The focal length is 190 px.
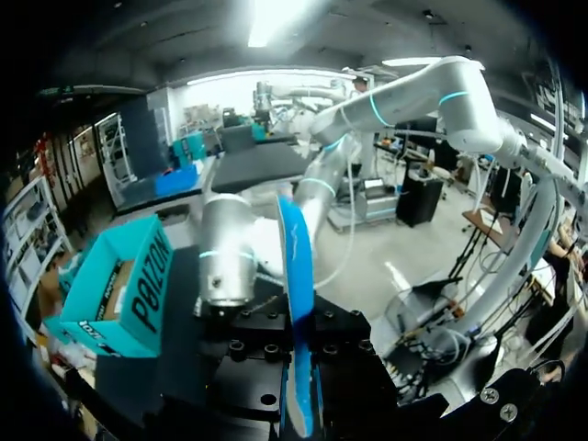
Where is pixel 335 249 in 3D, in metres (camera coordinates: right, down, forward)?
(0.295, 0.193, 1.712)

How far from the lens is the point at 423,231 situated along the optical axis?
192.1cm

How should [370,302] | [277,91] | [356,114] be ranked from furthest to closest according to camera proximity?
[370,302], [277,91], [356,114]

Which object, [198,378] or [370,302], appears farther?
[370,302]

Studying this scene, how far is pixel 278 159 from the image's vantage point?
1.498m

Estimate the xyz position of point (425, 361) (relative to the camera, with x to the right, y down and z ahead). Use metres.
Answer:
(0.673, 0.732, 0.710)

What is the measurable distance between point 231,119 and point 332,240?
5.353 m

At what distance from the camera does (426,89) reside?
24.0 centimetres

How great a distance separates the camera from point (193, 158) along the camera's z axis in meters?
1.540

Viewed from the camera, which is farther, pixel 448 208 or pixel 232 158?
pixel 448 208

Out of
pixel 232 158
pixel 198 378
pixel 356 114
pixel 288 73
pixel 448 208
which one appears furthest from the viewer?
pixel 288 73

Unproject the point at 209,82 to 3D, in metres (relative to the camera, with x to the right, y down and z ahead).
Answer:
(-2.894, -4.545, 4.254)

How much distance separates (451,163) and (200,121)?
7036 mm

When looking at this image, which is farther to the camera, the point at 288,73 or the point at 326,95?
the point at 288,73

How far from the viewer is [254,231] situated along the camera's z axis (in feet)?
1.116

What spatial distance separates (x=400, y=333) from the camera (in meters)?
0.894

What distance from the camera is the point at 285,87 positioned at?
99.3 cm

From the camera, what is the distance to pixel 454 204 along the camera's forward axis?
2.535m

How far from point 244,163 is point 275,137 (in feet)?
4.402

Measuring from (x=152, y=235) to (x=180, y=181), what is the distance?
892 millimetres

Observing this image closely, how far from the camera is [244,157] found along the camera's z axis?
5.384 ft

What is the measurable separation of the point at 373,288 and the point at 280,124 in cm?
537.3

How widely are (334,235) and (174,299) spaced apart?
160.3cm
